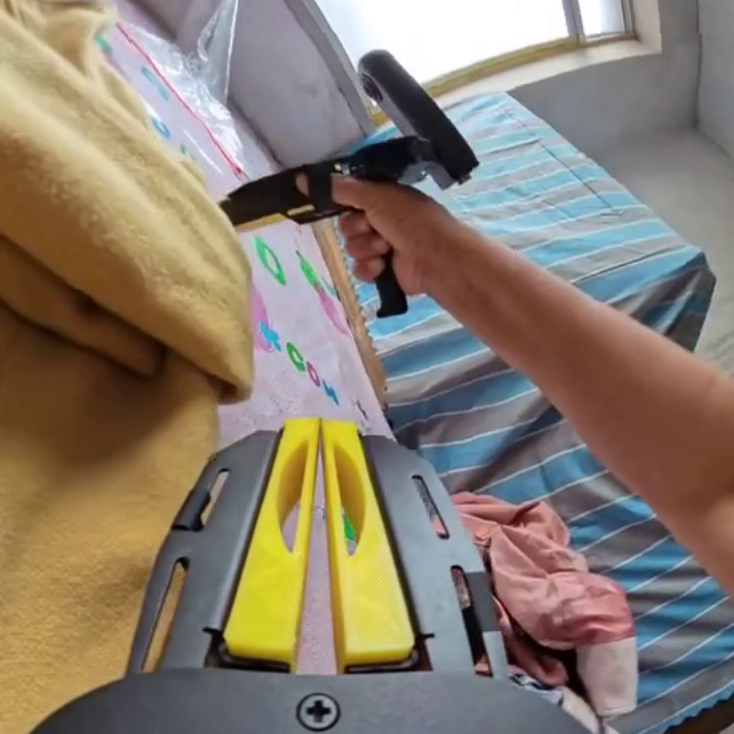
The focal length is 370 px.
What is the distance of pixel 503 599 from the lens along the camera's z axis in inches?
18.65

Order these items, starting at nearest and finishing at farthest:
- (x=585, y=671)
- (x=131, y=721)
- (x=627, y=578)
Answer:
1. (x=131, y=721)
2. (x=585, y=671)
3. (x=627, y=578)

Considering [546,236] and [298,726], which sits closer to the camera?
[298,726]

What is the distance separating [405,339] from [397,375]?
10.9cm

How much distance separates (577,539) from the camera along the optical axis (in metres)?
0.809

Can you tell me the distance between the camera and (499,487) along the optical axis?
0.937 m

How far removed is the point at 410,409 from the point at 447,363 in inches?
6.28

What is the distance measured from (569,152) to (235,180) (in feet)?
4.258

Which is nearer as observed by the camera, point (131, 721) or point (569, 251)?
point (131, 721)

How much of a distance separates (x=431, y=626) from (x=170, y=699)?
0.049m

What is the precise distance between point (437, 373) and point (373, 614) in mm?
962

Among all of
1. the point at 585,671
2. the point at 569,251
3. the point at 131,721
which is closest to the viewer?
the point at 131,721

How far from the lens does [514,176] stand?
4.133 ft

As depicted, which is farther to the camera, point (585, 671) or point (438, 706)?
point (585, 671)

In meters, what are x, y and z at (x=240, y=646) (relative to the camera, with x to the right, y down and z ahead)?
(-0.021, 0.049, 0.051)

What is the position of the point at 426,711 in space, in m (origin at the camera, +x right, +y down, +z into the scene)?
(0.011, 0.050, 0.040)

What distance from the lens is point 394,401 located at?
1.028 metres

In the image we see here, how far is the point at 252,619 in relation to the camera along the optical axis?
56 millimetres

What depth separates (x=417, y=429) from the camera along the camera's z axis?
103.5cm

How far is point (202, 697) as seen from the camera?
37 mm

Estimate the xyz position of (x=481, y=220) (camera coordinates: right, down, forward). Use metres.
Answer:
(0.384, -0.488, 1.189)

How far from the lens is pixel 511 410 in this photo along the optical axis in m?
0.950
